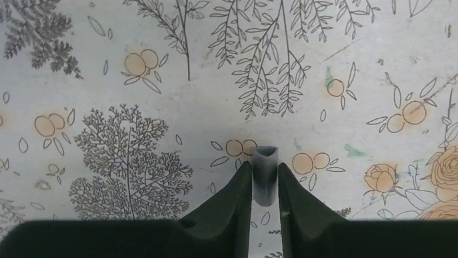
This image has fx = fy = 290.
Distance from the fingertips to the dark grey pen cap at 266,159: 0.5 centimeters.
